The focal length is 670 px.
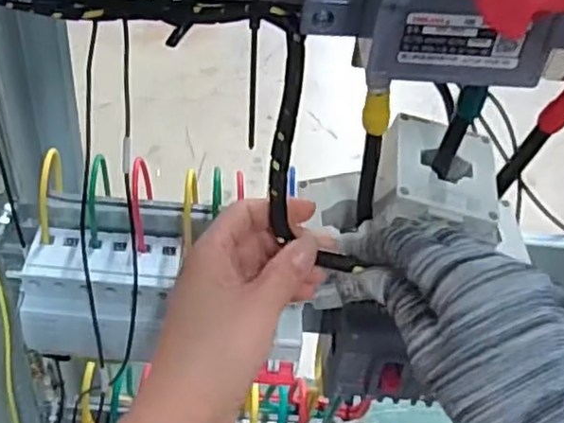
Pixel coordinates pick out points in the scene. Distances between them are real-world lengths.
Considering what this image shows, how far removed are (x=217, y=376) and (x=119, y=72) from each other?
0.434 metres

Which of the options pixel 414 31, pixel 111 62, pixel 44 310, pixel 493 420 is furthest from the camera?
pixel 111 62

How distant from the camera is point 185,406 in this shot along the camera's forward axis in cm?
32.9

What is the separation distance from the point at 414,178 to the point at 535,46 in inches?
4.87

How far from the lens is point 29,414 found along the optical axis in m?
0.681

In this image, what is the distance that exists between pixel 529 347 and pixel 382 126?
0.414 feet

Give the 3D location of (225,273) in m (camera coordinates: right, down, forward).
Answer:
(-0.032, 0.034, 0.372)

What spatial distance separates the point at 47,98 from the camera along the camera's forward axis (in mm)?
607

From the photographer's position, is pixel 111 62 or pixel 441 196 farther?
pixel 111 62

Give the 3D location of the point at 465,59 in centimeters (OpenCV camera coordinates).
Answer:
(7.8, -6.7, 29.8)

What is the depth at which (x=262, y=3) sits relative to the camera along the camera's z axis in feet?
1.176

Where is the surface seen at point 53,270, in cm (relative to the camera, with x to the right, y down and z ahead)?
(-16.1, 4.1, 45.9)

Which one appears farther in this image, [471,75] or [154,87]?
[154,87]

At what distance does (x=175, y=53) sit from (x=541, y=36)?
51.6 cm

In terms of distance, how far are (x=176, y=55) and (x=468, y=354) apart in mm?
519

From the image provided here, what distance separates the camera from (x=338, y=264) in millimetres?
395

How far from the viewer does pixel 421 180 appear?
1.320ft

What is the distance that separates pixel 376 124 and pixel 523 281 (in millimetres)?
104

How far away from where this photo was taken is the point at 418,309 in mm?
362

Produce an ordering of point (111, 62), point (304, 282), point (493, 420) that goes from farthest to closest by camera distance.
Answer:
point (111, 62) → point (304, 282) → point (493, 420)

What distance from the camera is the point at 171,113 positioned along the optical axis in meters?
0.763

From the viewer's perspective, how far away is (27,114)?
599mm
